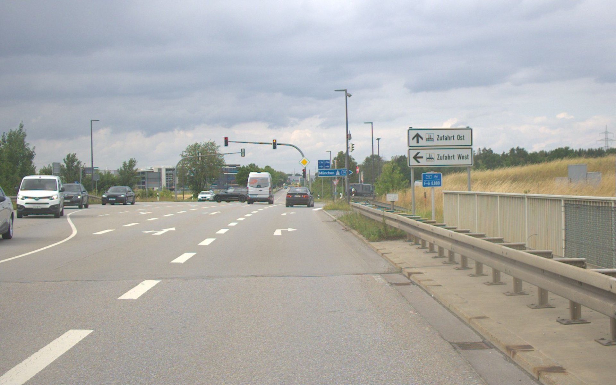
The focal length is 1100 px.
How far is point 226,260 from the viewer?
2165 centimetres

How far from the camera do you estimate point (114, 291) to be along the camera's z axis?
603 inches

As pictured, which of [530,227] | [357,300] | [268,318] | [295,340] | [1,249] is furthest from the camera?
[1,249]

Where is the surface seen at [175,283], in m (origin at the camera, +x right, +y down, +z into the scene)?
(-1.99, 1.44, 16.81)

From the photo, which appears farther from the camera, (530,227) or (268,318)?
(530,227)

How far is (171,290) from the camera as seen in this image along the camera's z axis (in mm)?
15630

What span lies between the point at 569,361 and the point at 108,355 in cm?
395

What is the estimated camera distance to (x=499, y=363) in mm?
9177

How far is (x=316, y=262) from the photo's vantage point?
21.3 m

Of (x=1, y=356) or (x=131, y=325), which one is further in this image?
(x=131, y=325)

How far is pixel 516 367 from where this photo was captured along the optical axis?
893 cm

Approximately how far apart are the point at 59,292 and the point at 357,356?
21.7 ft

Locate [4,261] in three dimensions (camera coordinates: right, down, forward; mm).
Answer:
(-5840, 1401, 21299)

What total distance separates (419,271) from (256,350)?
27.6 ft

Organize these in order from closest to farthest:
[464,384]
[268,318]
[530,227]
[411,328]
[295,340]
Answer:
[464,384]
[295,340]
[411,328]
[268,318]
[530,227]

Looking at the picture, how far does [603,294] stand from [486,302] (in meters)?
4.77

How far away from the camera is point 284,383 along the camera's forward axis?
8.29 m

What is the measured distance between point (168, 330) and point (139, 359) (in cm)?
188

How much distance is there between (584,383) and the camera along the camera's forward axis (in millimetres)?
7848

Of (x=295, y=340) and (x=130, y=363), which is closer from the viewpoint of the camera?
(x=130, y=363)

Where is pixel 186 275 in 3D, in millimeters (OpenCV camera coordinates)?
(-1985, 1436, 18219)

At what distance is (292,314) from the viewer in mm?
12749

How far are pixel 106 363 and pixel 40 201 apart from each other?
38.4 metres
